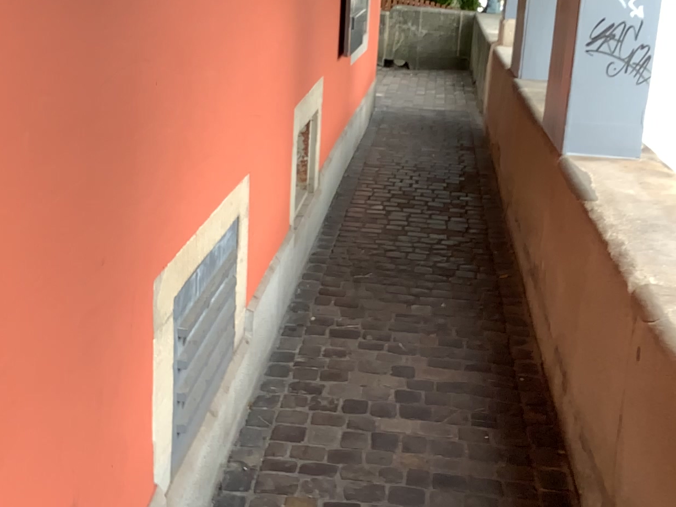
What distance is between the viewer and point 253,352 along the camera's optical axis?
3.05 m

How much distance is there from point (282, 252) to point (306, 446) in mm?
1331

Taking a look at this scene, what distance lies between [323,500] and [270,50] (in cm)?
139

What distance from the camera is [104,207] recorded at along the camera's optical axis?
142 centimetres

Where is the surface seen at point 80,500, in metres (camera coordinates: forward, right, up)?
(1.44, -0.41, -0.39)

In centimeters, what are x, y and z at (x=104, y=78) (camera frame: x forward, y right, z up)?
(136, -36, 27)

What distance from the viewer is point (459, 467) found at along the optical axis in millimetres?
2565

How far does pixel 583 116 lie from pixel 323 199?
2.02 metres

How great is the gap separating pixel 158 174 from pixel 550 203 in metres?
1.86

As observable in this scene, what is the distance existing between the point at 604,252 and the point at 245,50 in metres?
1.11

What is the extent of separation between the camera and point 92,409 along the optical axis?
4.78 ft

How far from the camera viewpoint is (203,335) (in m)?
2.23

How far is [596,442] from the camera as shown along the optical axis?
222 cm

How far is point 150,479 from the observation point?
1.81 metres

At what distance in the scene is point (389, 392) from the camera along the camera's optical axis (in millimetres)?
2954

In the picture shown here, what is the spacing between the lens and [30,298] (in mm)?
1160

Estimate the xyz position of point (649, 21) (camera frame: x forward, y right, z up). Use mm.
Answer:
(3081, 1120, 832)

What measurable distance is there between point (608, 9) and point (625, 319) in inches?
59.9
